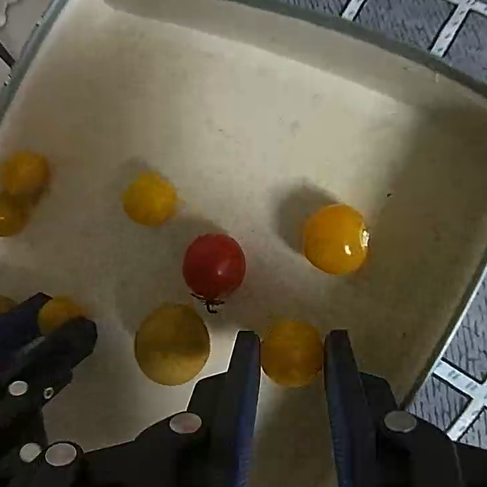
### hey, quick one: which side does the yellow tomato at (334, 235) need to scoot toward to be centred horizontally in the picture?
Left

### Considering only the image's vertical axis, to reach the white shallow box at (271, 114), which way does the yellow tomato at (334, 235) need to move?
Up

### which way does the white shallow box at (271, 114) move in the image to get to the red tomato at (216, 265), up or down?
Down

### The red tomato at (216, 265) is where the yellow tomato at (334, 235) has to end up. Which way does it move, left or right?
Left

